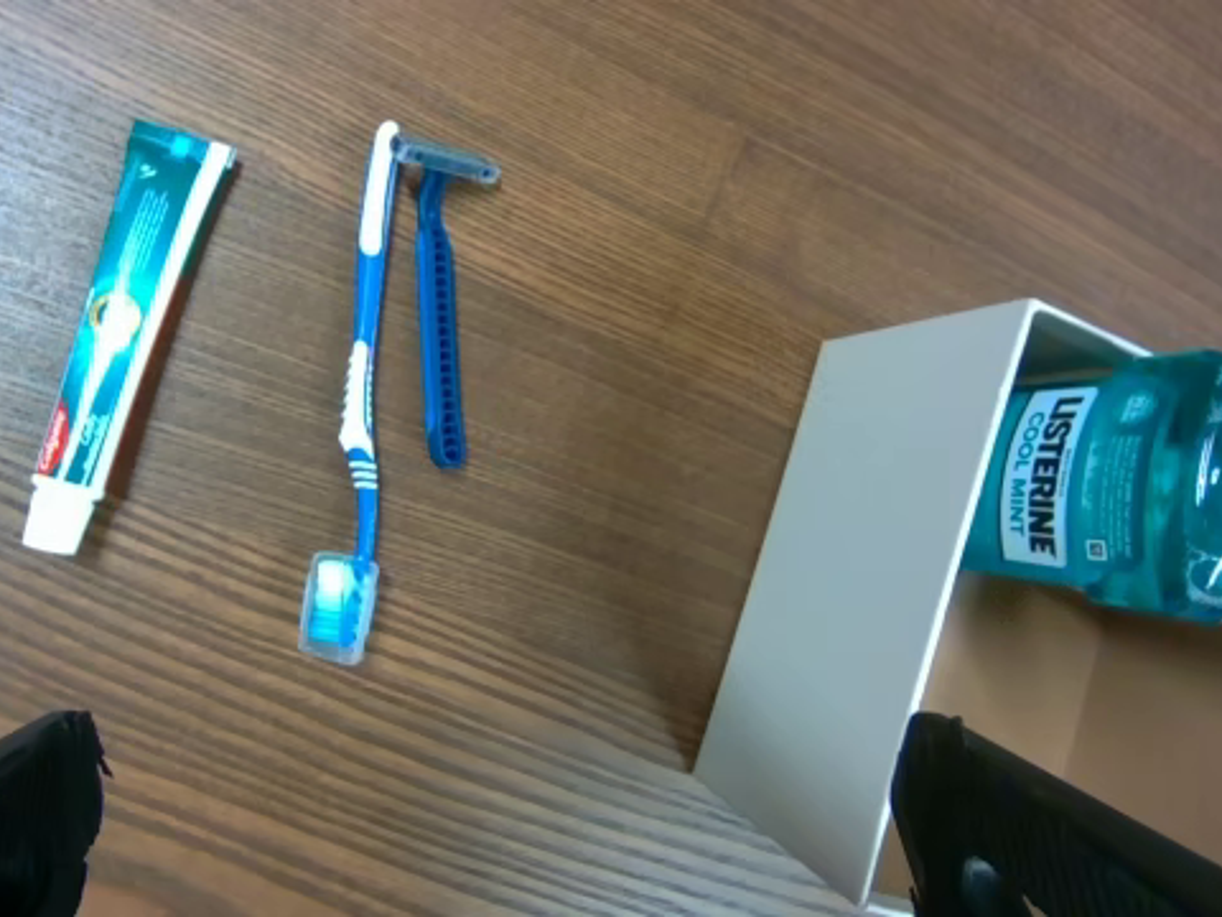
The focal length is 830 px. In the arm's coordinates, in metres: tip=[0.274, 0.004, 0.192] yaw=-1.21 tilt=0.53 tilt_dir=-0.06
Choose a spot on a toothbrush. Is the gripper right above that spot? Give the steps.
Toothbrush: pixel (339, 594)
Spot straight below the gripper: (365, 568)
Offset right in the image: about -0.009 m
Offset up in the image: about -0.009 m
Image right, in the arm's axes = (cos(yaw), sin(yaw)) = (cos(-1.21), sin(-1.21)) = (0.353, -0.936)
Image up, in the arm's axes = (-sin(yaw), cos(yaw)) = (0.936, 0.353)
Move = offset right * image right + offset up * image up = -0.009 * (0.353, -0.936) + (-0.009) * (0.936, 0.353) = (-0.012, 0.005) m
Goal = tip + move = (0.274, 0.004) + (-0.012, 0.005) = (0.262, 0.009) m
Length of the move = sqrt((-0.012)^2 + 0.005^2) = 0.013 m
Lined up (within 0.02 m)? 0.013 < 0.02, so yes
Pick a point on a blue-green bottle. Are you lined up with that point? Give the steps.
Blue-green bottle: pixel (1149, 495)
Spot straight below the gripper: (365, 568)
Offset right in the image: about 0.202 m
Offset up in the image: about 0.028 m
Image right, in the arm's axes = (cos(yaw), sin(yaw)) = (cos(-1.21), sin(-1.21)) = (0.353, -0.936)
Image up, in the arm's axes = (-sin(yaw), cos(yaw)) = (0.936, 0.353)
Move = offset right * image right + offset up * image up = 0.202 * (0.353, -0.936) + 0.028 * (0.936, 0.353) = (0.098, -0.179) m
Goal = tip + move = (0.274, 0.004) + (0.098, -0.179) = (0.372, -0.175) m
Length of the move = sqrt(0.098^2 + (-0.179)^2) = 0.204 m
Lined up (within 0.02 m)? 0.204 >= 0.02, so no
